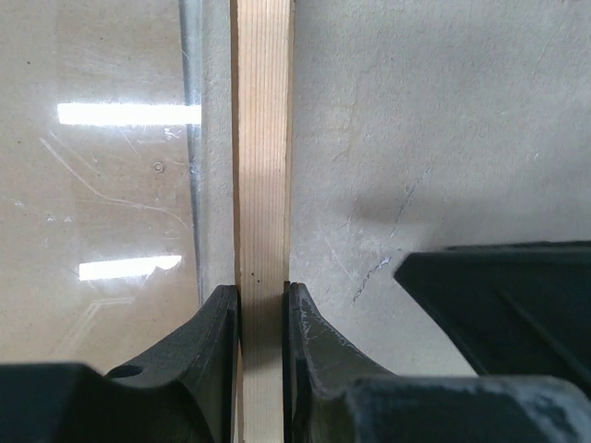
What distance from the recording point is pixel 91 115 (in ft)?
0.49

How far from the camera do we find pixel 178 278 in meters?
0.17

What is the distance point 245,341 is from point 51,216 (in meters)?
0.10

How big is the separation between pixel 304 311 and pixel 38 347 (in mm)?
140

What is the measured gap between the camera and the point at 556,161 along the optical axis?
7.46 inches

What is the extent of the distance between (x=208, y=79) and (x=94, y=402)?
5.51 inches

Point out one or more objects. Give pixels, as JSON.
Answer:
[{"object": "clear pane", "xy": [54, 185]}]

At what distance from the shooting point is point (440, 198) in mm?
186

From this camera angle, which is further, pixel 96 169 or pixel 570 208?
pixel 570 208

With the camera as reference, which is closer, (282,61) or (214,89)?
(282,61)

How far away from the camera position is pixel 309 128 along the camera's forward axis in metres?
0.17

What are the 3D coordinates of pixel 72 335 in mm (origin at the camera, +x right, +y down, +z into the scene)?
(-102, 52, 176)

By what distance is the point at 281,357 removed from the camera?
130 millimetres

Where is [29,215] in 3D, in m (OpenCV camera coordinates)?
(-0.109, -0.002, 0.158)

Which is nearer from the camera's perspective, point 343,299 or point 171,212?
point 171,212

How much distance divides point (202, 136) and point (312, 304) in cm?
8.3

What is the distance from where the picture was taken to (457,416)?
31 millimetres

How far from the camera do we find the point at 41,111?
147 millimetres
